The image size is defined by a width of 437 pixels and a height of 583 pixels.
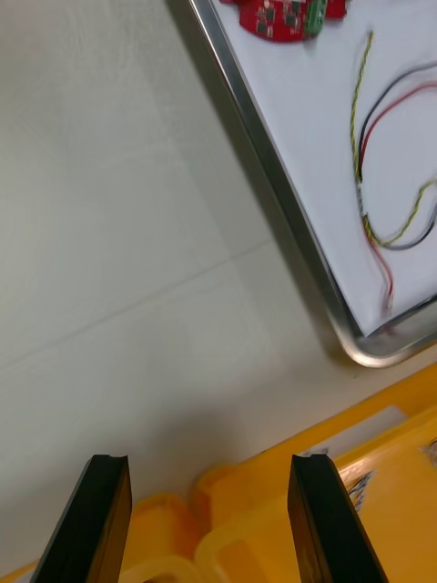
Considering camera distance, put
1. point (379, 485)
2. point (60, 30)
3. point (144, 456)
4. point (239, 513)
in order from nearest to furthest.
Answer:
point (60, 30) → point (239, 513) → point (144, 456) → point (379, 485)

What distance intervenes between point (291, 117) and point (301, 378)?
0.660ft

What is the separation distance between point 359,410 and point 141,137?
27.5 centimetres

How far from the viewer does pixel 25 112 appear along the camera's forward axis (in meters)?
0.228

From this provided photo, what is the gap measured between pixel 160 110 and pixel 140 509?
311 millimetres

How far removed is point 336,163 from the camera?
261 mm

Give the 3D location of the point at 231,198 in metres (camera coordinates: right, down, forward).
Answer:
(0.015, -0.067, 0.259)

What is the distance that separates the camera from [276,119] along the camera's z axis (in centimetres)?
24.9

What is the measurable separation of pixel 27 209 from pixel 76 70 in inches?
3.75

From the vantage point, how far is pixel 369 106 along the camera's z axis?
25.5 centimetres

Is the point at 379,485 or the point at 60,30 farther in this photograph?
the point at 379,485

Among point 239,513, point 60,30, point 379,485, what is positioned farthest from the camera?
point 379,485

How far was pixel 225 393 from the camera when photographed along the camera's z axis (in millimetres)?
292

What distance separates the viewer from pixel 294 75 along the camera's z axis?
244 millimetres

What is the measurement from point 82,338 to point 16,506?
15.5 centimetres

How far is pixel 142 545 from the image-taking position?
10.18 inches

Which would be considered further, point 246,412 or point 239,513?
point 246,412

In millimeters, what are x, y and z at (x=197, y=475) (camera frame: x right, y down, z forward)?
(-12, 159, 307)

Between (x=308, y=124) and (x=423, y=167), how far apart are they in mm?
97

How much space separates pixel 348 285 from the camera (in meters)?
0.284

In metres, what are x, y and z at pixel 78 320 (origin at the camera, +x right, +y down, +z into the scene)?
(-0.096, 0.021, 0.262)

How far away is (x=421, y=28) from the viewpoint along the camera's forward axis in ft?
0.815
